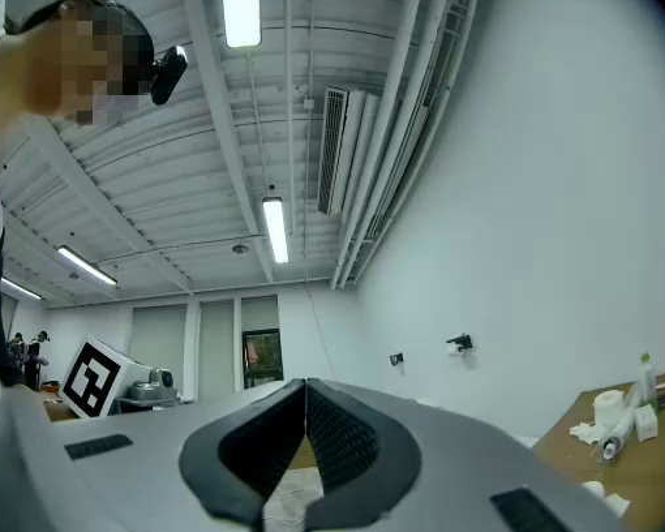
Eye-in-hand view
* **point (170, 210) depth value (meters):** 1.83
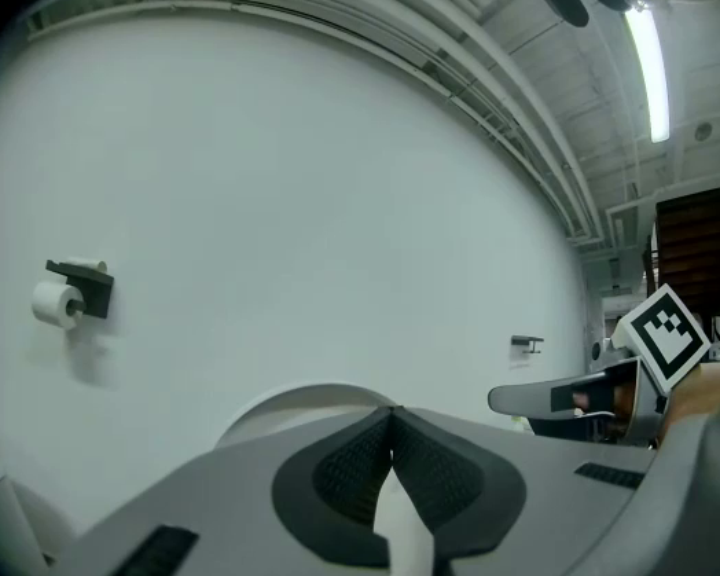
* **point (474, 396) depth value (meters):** 0.75
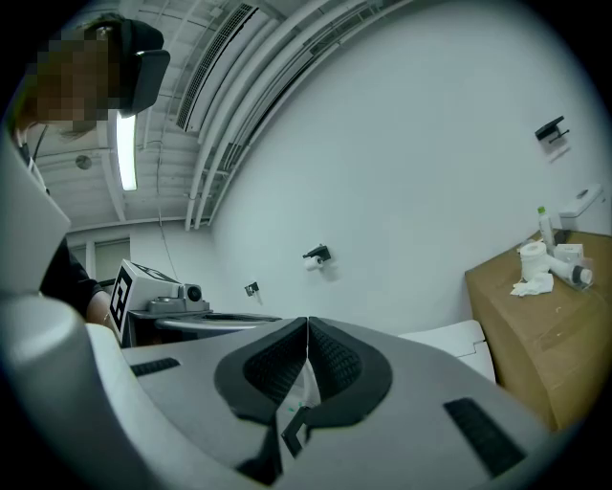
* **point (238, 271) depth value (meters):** 1.99
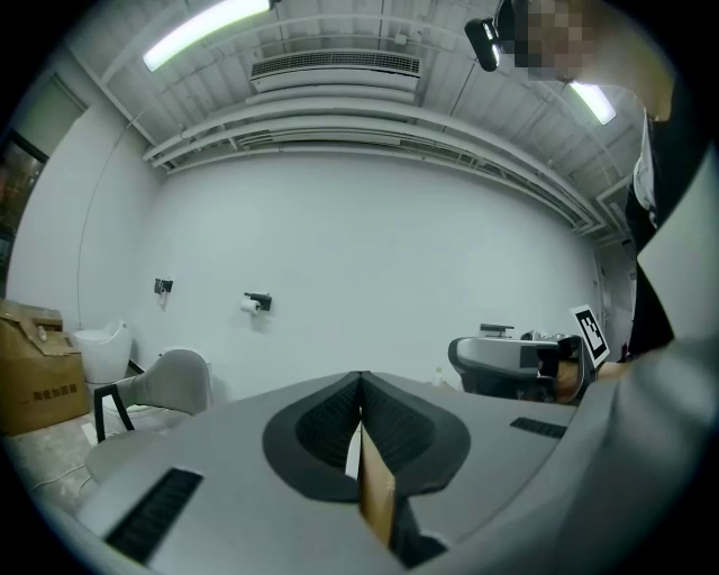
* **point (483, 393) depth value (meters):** 0.13
